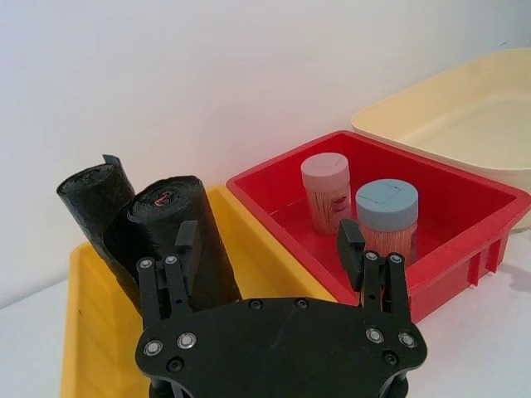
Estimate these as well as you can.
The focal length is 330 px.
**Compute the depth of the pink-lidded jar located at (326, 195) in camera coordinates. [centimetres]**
About 32.9 centimetres

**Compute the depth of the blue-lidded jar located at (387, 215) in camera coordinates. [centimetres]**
About 25.0 centimetres

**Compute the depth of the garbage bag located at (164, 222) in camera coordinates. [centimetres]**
About 17.6 centimetres

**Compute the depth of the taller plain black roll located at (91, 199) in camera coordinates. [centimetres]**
About 23.8 centimetres

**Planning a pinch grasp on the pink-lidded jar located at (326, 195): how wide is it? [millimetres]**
About 45 millimetres

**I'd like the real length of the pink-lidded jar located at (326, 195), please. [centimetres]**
About 8.9 centimetres

